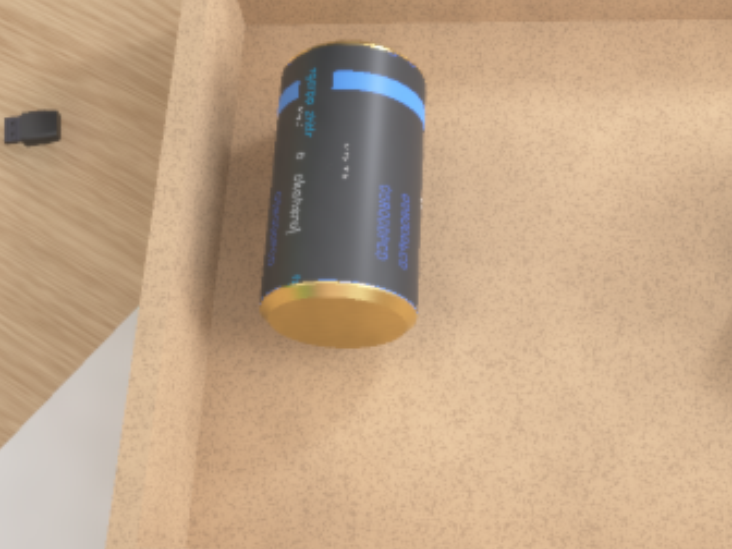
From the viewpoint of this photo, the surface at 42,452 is 22 in away.
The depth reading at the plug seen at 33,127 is 24 in.
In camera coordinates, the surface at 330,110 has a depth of 21 in.
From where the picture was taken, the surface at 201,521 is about 21 in away.
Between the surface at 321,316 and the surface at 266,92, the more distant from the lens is the surface at 266,92.
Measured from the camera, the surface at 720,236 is 22 in away.
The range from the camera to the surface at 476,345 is 22 in.
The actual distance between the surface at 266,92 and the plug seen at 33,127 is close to 5 in.
